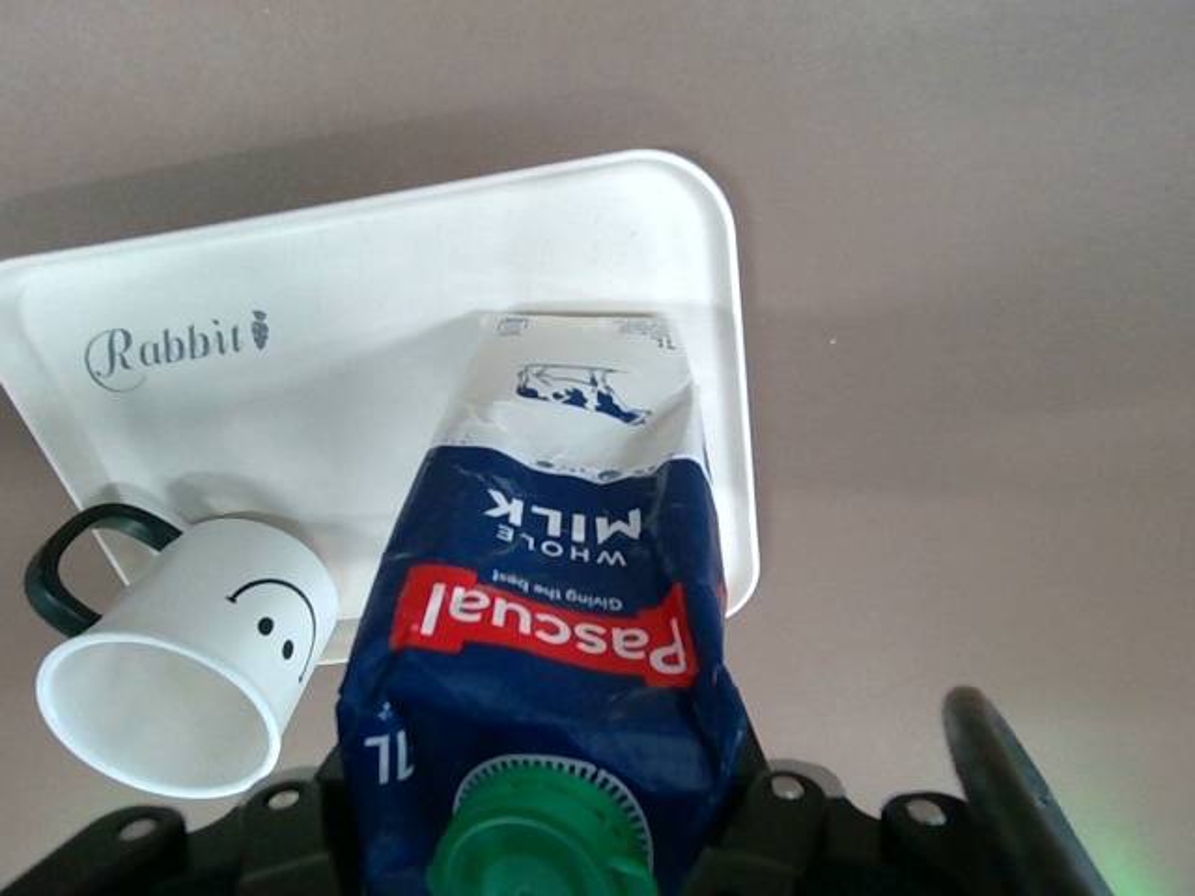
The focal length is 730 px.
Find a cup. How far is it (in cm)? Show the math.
Position in the image: (172, 691)
Opposite edges: (156, 792), (189, 529)
Size in the image = √((189 − 156)² + (792 − 529)²) = 265 px
Physical size ≈ 11.2 cm
Distance = focal length × physical size / size in the image = 730 × 11.2 / 265 = 30.9 cm
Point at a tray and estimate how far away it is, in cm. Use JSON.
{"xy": [264, 368], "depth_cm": 30.4}
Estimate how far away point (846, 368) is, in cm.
30.2
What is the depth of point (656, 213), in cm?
26.8
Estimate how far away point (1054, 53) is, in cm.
24.3
